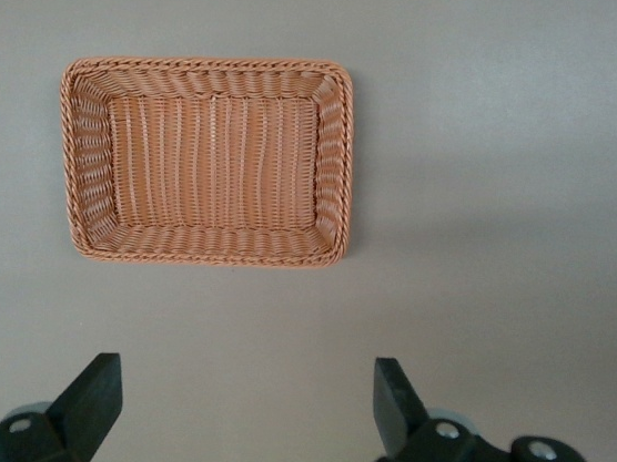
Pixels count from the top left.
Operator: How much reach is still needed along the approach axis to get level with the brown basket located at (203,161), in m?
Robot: Roughly 0.416m
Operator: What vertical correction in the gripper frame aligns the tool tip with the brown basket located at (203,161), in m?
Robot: Up 0.102m
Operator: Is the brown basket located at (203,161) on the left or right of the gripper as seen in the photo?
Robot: Left
